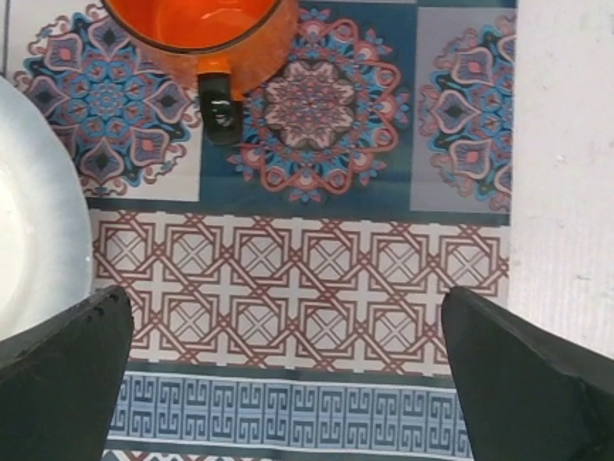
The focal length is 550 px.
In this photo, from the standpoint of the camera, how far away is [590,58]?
0.309 metres

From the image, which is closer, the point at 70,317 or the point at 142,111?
the point at 70,317

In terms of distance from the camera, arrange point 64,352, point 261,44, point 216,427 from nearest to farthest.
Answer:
point 64,352 → point 261,44 → point 216,427

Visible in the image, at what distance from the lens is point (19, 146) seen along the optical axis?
0.890 ft

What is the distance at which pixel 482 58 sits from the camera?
0.309 meters

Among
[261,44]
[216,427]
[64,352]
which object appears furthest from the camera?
[216,427]

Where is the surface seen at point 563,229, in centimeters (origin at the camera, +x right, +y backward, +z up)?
(14.1, -30.6, 0.1)

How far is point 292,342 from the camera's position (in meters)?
0.305

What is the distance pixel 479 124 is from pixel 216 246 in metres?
0.161

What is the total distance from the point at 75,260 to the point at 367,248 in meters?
0.152

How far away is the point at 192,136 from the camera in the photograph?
308 mm

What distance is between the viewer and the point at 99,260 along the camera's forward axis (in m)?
0.306

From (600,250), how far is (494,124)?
0.297 feet

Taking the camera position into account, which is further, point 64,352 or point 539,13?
point 539,13

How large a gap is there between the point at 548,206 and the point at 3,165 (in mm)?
294

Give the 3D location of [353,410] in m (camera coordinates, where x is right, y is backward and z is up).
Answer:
(0.026, -0.303, -0.099)

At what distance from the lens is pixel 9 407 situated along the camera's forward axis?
3.34 inches

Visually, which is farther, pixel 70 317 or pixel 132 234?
pixel 132 234

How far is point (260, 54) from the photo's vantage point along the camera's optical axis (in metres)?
0.256

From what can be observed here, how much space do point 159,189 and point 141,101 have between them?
0.051 metres

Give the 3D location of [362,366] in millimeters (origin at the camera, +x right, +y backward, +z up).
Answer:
(30, -304, -75)

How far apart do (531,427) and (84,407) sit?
88 millimetres

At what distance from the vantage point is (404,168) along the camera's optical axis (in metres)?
0.307
